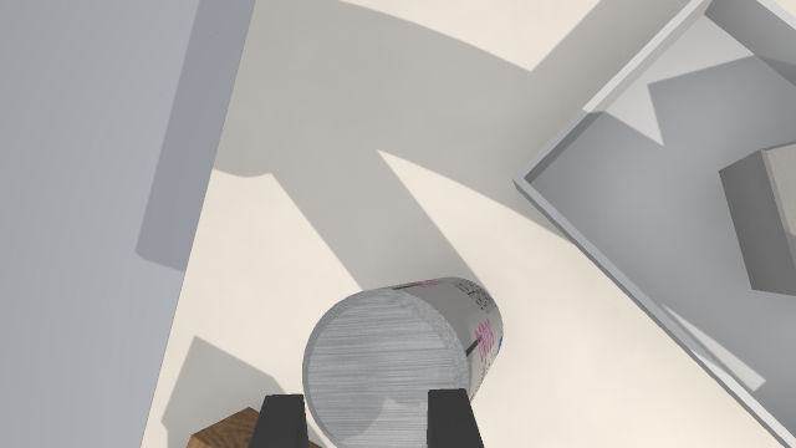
Compute the lateral displacement of the can at column 397, row 359 from the center of the fingertips. Answer in centimeters.
right: 0.9

Does the point at column 720, row 395 appear on the left or right relative to the tool tip?
right

Which way is the tray at column 677, row 193 from the fingertips, left or right, and how far? Answer in centimeters.
right: 14.8

Gripper needs to go left or right to reach the point at column 633, row 280?
right

